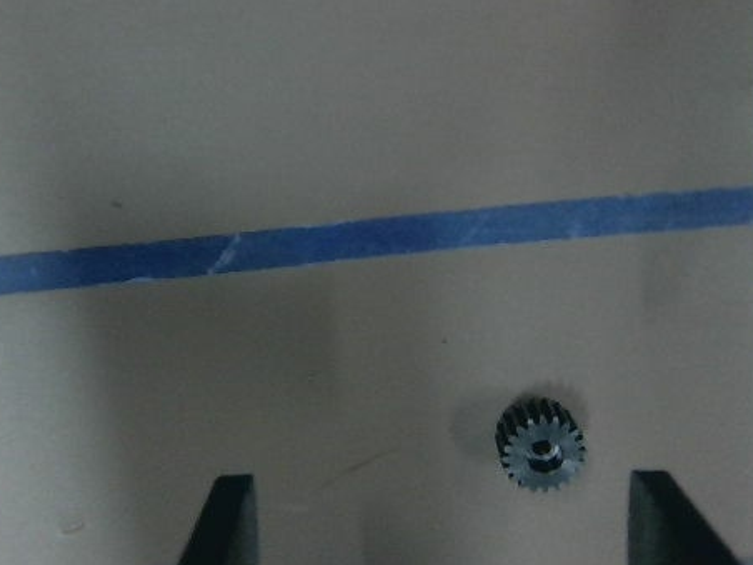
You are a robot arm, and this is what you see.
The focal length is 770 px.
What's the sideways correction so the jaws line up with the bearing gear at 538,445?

29 mm to the right

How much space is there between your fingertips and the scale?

There isn't a scale in this view.

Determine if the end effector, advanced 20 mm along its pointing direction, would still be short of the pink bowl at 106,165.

This image doesn't seem to have a pink bowl in it.

